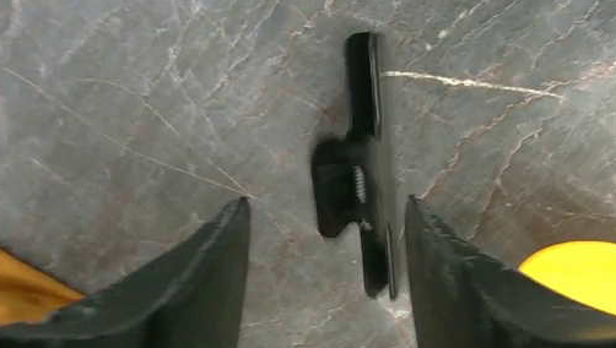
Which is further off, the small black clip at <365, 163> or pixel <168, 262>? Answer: small black clip at <365, 163>
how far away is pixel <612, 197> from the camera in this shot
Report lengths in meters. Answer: 0.193
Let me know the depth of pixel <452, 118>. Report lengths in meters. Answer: 0.199
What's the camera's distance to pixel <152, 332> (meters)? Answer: 0.069
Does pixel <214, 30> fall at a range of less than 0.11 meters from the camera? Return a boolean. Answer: false
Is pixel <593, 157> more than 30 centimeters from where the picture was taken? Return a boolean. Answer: false
